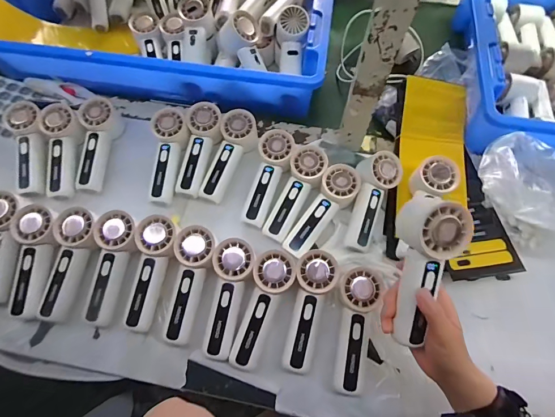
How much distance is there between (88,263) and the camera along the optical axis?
498 mm

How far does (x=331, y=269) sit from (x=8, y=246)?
18.92 inches

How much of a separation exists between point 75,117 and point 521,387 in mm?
802

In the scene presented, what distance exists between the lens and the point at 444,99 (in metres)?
0.586

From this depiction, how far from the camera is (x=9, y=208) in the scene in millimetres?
499

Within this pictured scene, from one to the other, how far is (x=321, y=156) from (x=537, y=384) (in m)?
0.445

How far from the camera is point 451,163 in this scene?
1.563 ft

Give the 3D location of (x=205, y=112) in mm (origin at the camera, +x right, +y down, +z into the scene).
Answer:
(-119, -159, 543)

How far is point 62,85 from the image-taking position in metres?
0.622

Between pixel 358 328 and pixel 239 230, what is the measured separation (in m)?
0.225

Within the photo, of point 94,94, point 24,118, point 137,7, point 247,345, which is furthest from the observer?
point 137,7

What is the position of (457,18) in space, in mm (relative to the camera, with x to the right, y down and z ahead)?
(398, -419, 725)

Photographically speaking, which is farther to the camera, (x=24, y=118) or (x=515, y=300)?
(x=24, y=118)

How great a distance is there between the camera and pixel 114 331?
0.473 m

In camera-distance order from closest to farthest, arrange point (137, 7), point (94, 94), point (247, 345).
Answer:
point (247, 345), point (94, 94), point (137, 7)

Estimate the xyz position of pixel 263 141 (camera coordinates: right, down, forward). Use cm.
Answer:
(-2.3, -10.7, 52.8)

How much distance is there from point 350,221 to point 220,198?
0.688 ft

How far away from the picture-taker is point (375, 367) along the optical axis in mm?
458

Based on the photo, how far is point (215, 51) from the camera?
2.126 ft

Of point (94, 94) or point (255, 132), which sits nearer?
point (255, 132)

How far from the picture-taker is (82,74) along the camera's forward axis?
61.2cm

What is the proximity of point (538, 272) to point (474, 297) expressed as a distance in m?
0.111
